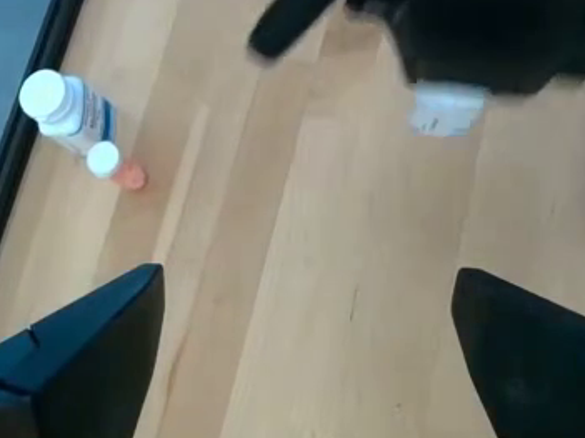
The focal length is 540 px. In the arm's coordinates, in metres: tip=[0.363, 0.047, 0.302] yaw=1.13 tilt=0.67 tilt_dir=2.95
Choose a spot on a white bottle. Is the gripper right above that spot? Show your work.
White bottle: at (74, 114)
Spot straight below the gripper: (358, 348)
Offset right in the picture: about -0.207 m
Offset up in the picture: about 0.177 m
Picture right, in the arm's axes = (cos(yaw), sin(yaw)) = (cos(1.13), sin(1.13)) = (0.427, 0.904)
Picture up, in the arm's axes = (-sin(yaw), cos(yaw)) = (-0.904, 0.427)
Move = offset right * picture right + offset up * picture up = -0.207 * (0.427, 0.904) + 0.177 * (-0.904, 0.427) = (-0.248, -0.112) m
Goal = tip + move = (0.363, 0.047) + (-0.248, -0.112) = (0.115, -0.065) m
Length of the move = sqrt((-0.248)^2 + (-0.112)^2) = 0.272 m
Lined up (within 0.02 m)? 0.272 >= 0.02, so no
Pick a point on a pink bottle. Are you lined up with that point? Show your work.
Pink bottle: at (114, 169)
Spot straight below the gripper: (358, 348)
Offset right in the picture: about -0.173 m
Offset up in the picture: about 0.131 m
Picture right, in the arm's axes = (cos(yaw), sin(yaw)) = (cos(1.13), sin(1.13)) = (0.427, 0.904)
Picture up, in the arm's axes = (-sin(yaw), cos(yaw)) = (-0.904, 0.427)
Move = offset right * picture right + offset up * picture up = -0.173 * (0.427, 0.904) + 0.131 * (-0.904, 0.427) = (-0.192, -0.100) m
Goal = tip + move = (0.363, 0.047) + (-0.192, -0.100) = (0.171, -0.053) m
Length of the move = sqrt((-0.192)^2 + (-0.100)^2) = 0.216 m
Lined up (within 0.02 m)? 0.216 >= 0.02, so no
